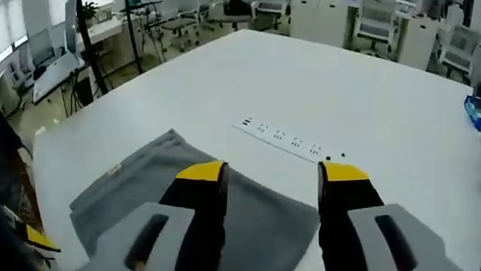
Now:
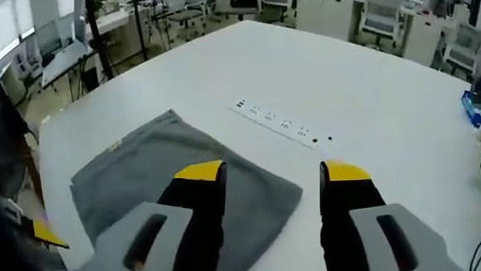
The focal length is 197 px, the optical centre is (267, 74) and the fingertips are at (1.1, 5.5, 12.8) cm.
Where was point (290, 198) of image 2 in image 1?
[309, 223]
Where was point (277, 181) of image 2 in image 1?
[293, 204]
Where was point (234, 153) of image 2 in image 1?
[245, 177]
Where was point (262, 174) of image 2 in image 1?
[277, 199]
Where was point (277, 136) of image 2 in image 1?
[288, 156]
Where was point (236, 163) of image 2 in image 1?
[248, 188]
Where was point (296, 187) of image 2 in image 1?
[313, 210]
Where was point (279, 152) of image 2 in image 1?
[292, 173]
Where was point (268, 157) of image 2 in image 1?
[280, 179]
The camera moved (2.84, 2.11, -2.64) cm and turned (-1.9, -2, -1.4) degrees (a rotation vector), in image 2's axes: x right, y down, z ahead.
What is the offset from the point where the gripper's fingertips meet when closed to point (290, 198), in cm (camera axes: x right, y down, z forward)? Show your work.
Same point in image 1: (309, 223)
Lens distortion: too large to triangulate
Depth by eye ≈ 26.2 cm
Right of the camera ≈ 3.7 cm
Down from the camera ≈ 19.3 cm
From the fingertips = (right, down, depth) - fingertips = (3.7, 19.3, 26.2) - (1.1, 5.5, 12.8) = (2.6, 13.8, 13.4) cm
Between the fingers? no
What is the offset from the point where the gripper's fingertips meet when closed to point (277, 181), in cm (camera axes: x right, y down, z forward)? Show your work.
Same point in image 1: (293, 204)
Lens distortion: too large to triangulate
Depth by eye ≈ 28.0 cm
Right of the camera ≈ 1.7 cm
Down from the camera ≈ 17.0 cm
From the fingertips = (right, down, depth) - fingertips = (1.7, 17.0, 28.0) - (1.1, 5.5, 12.8) = (0.6, 11.5, 15.2) cm
Between the fingers? no
